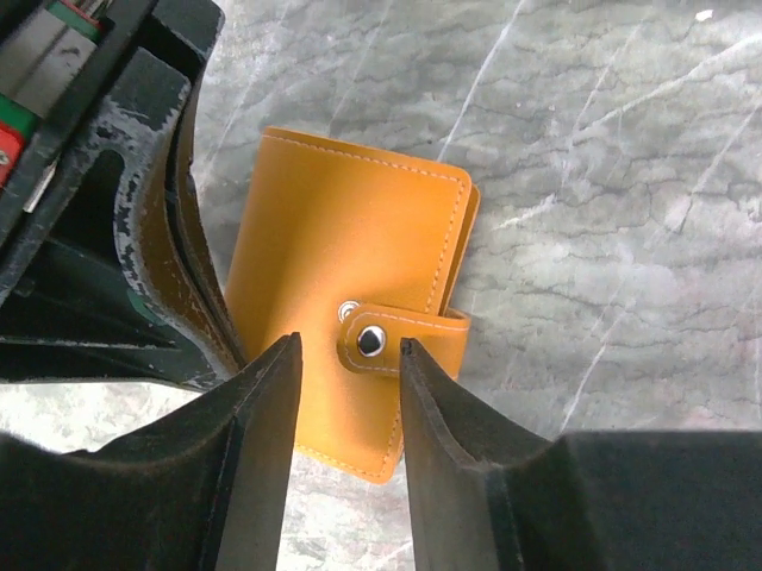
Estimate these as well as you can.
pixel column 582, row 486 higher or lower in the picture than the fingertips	lower
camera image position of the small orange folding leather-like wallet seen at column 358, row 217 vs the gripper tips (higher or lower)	higher
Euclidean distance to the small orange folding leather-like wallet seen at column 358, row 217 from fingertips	4.1 cm
